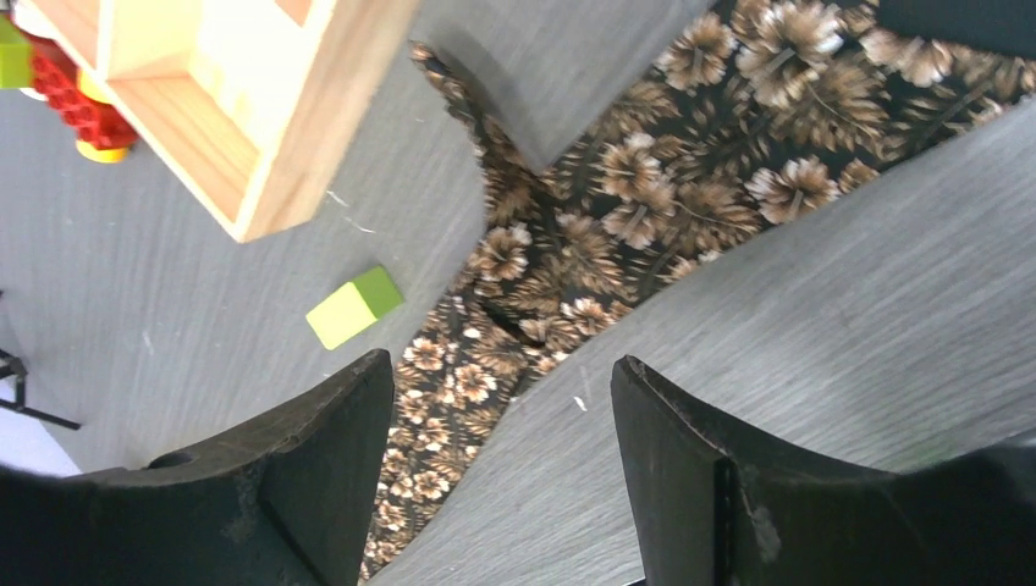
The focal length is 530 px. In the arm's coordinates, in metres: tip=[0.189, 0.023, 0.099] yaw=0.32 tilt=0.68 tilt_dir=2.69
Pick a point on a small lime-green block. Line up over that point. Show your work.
Small lime-green block: pixel (354, 305)
Where the gripper would land: (599, 275)
Gap right in the image ≈ -0.130 m
Gap up in the image ≈ -0.039 m
Image right, in the arm's axes = (cos(yaw), sin(yaw)) = (cos(0.32), sin(0.32)) = (0.949, 0.315)
Image up, in the arm's axes = (-sin(yaw), cos(yaw)) = (-0.315, 0.949)
Move = gap right × image right + gap up × image up = -0.130 × (0.949, 0.315) + (-0.039) × (-0.315, 0.949) = (-0.111, -0.078) m
Target = tip + move = (0.189, 0.023) + (-0.111, -0.078) = (0.078, -0.055) m
Length of the move = √((-0.111)² + (-0.078)²) = 0.136 m
Lined up already (within 0.02 m)? 0.136 ≥ 0.02, so no
